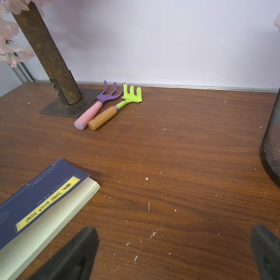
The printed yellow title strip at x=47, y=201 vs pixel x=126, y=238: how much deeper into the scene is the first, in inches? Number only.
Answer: 2.9
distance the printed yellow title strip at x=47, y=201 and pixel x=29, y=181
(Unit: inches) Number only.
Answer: 3.1
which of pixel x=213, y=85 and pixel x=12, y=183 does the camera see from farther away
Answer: pixel x=213, y=85
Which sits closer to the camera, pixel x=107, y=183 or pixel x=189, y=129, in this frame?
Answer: pixel x=107, y=183
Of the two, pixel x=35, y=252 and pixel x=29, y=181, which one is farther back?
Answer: pixel x=29, y=181
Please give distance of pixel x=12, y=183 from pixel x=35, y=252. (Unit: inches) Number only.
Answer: 6.9
